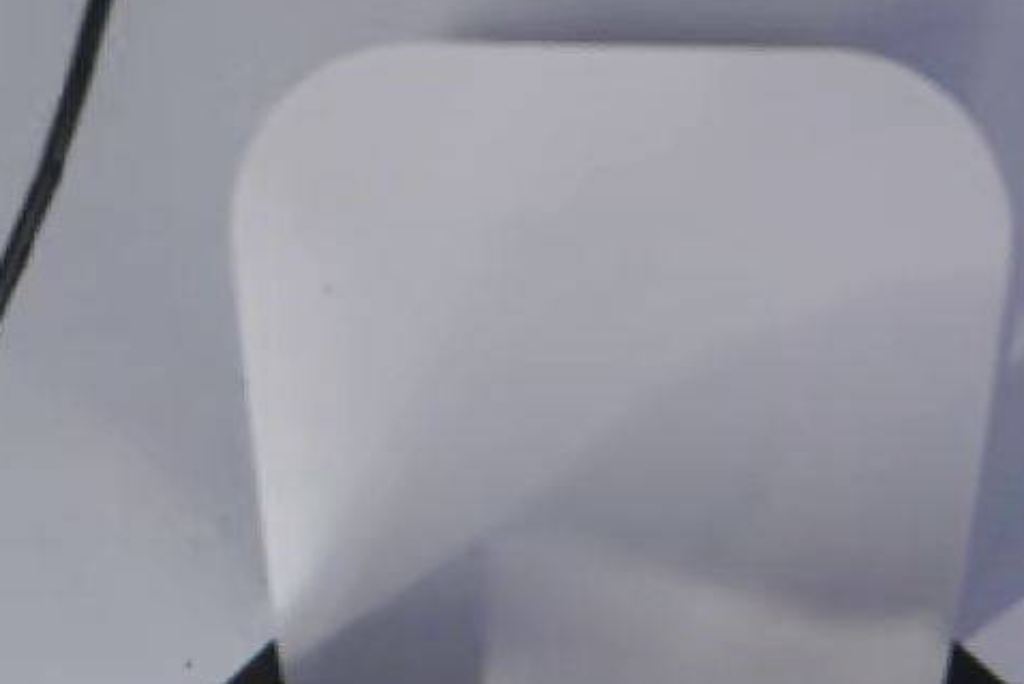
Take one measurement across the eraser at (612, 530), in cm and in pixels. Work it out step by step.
Physical size ≈ 6.5 cm
Opposite edges: (264, 530), (967, 530)
Apparent size = 967 − 264 = 703 px
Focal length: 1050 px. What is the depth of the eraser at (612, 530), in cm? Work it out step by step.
Distance = focal length × physical size ÷ apparent size = 1050 × 6.5 ÷ 703 = 9.7 cm
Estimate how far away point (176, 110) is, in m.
0.110
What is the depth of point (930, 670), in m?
0.099
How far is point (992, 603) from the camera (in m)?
0.138
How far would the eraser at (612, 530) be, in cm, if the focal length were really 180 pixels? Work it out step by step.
Distance = focal length × physical size ÷ apparent size = 180 × 6.5 ÷ 703 = 1.7 cm
